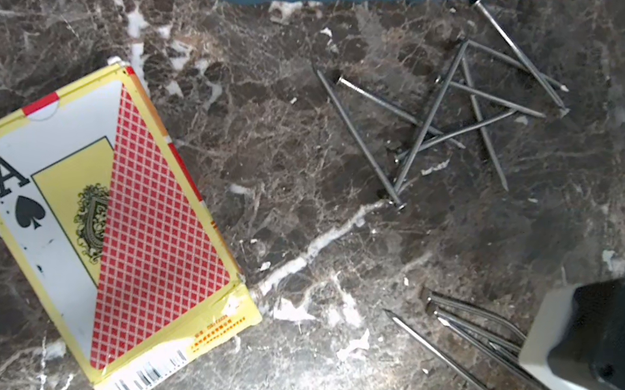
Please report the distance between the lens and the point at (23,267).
The depth is 0.143 meters.
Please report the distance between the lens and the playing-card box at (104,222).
The depth is 0.154 meters.
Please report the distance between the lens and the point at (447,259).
The depth is 0.223 meters.
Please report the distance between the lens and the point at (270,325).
The depth is 0.190 meters.
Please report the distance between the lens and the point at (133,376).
The depth is 0.152 meters.
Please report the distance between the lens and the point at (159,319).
The depth is 0.157 meters.
